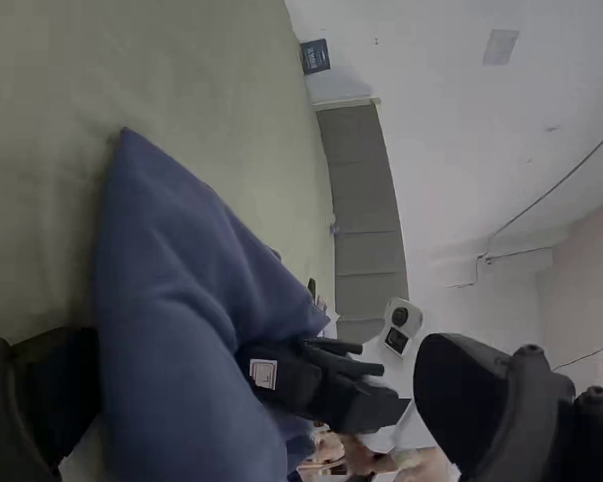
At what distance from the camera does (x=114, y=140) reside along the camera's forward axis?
0.319ft

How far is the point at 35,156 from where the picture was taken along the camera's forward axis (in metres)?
0.063

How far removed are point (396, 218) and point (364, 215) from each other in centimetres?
12.4

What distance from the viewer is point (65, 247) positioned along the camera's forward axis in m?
0.077

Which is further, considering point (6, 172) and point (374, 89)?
point (374, 89)

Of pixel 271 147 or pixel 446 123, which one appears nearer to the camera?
pixel 271 147

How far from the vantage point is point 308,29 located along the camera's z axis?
36.38 inches

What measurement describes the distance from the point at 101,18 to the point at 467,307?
5.190m

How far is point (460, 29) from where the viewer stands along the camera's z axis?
35.30 inches

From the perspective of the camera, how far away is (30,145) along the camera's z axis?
0.060 m

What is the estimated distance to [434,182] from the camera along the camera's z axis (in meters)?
2.284

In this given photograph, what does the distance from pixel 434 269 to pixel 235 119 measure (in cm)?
479.0

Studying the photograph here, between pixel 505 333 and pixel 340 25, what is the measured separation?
5120 mm

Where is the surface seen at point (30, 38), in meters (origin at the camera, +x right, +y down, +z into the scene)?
(-0.087, -0.063, 0.049)

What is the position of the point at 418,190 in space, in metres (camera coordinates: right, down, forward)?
(1.032, -0.412, 2.426)

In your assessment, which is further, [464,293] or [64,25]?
[464,293]

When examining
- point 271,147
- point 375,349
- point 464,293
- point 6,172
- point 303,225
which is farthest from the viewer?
point 464,293

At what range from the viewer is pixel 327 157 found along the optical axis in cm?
120.3

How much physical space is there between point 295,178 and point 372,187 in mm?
679

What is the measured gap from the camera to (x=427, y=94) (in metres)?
1.298

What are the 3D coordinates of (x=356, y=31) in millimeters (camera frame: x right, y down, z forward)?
(246, -808, 942)

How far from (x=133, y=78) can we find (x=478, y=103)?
178.7 cm

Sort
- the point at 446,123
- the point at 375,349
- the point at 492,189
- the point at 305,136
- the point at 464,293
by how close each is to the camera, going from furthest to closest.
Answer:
the point at 464,293
the point at 492,189
the point at 446,123
the point at 305,136
the point at 375,349
